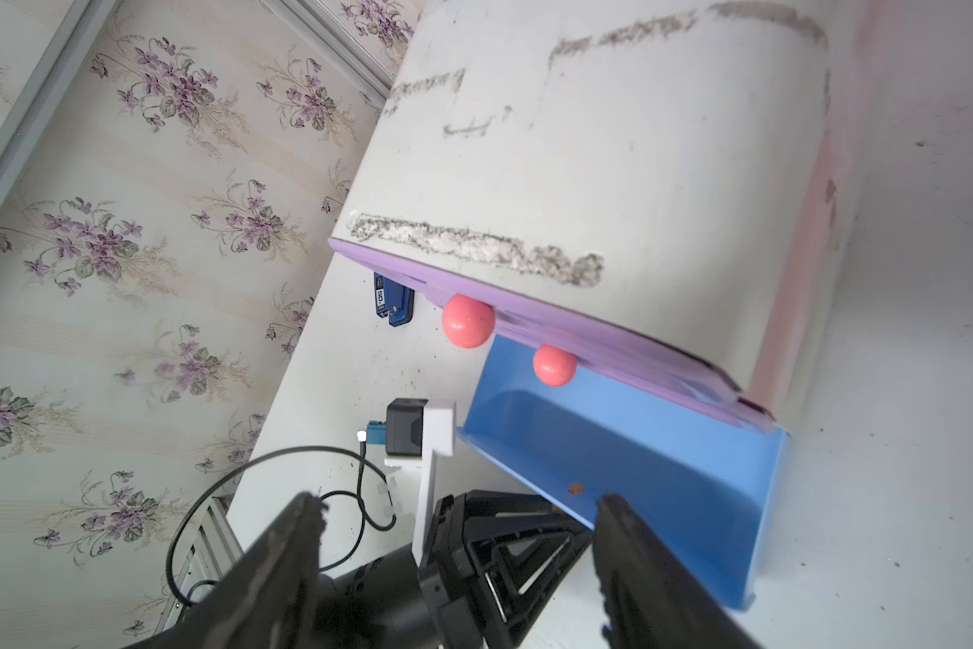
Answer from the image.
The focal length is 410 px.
would 0.03 meters of forward travel leave the gripper short of the pink knob at (467,316)
(A) No (B) Yes
-> (B)
Tell me the sideways distance I'd have to cover to line up with the pink knob at (467,316).
-> 0.007 meters right
